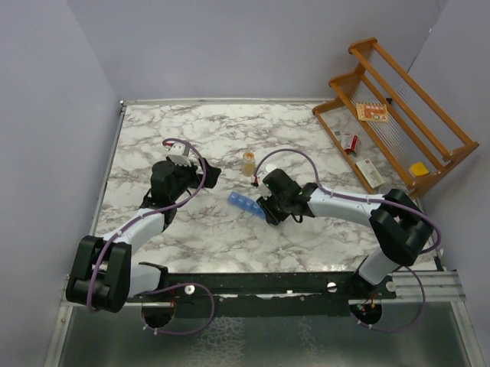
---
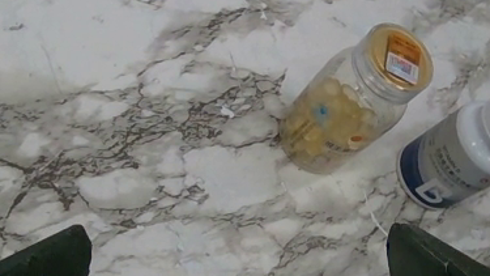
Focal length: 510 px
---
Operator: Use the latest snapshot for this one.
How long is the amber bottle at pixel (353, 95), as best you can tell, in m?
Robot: 0.100 metres.
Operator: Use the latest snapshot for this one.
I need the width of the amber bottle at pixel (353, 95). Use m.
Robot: 0.048 metres.
